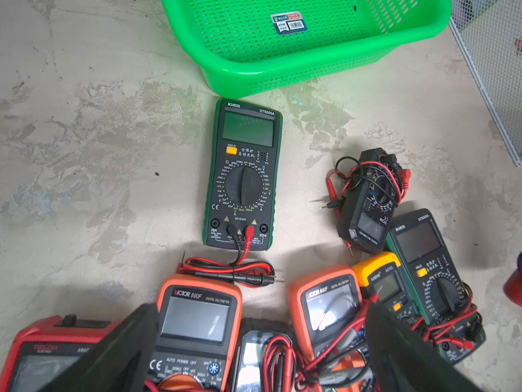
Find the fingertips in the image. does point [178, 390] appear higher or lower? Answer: In the image, point [178, 390] appears lower than the fingertips.
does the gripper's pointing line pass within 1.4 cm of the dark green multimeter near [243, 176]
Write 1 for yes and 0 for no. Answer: 0
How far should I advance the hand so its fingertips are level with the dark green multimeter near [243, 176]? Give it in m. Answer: Around 0.169 m to go.
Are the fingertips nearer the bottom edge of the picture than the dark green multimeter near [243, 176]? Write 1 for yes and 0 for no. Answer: 1.
